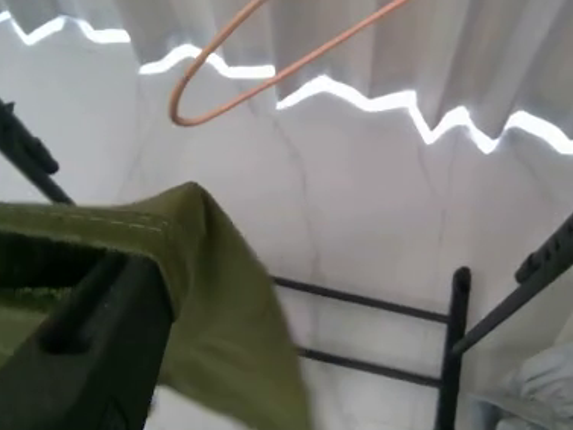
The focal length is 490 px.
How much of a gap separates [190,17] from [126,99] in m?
0.290

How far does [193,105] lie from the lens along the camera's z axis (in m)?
1.383

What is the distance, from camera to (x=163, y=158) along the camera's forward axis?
4.328 ft

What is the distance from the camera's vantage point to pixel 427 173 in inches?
49.16

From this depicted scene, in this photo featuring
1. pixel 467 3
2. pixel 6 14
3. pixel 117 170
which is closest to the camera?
pixel 467 3

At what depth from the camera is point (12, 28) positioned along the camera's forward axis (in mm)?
1521

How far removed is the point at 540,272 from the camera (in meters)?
0.579

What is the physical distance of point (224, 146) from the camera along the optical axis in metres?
1.323

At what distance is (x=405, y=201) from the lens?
121.8 cm

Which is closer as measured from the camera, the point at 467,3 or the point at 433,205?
the point at 467,3

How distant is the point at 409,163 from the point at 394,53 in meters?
0.281

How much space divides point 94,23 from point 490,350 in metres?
1.348

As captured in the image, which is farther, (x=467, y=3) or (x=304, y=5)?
(x=304, y=5)

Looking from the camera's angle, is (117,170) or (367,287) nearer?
(367,287)

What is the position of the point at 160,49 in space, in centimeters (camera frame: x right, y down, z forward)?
(-34.5, -46.3, 141.2)

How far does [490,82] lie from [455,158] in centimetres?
21.8

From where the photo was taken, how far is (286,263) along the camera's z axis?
1.170m

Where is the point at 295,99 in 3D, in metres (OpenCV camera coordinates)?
(0.029, -0.322, 1.365)

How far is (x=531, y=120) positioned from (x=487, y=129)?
12.2cm

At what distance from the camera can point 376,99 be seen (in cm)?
132.3

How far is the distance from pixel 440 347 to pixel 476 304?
0.138 metres

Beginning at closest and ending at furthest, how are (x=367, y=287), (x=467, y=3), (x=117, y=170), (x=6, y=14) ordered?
(x=467, y=3), (x=367, y=287), (x=117, y=170), (x=6, y=14)

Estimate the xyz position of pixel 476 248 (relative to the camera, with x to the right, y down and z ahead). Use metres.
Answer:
(0.467, 0.081, 1.152)
